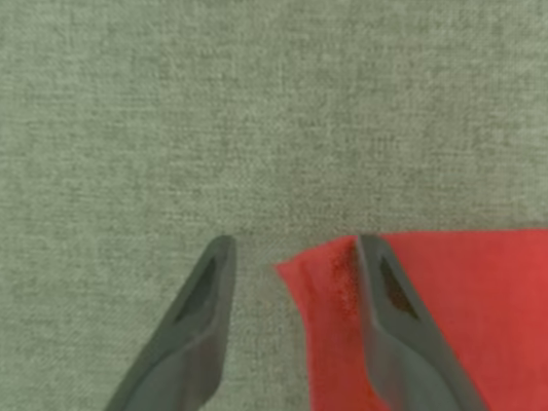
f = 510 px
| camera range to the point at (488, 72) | 8.8cm |
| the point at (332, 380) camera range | 10.0cm |
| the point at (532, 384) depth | 10.2cm |
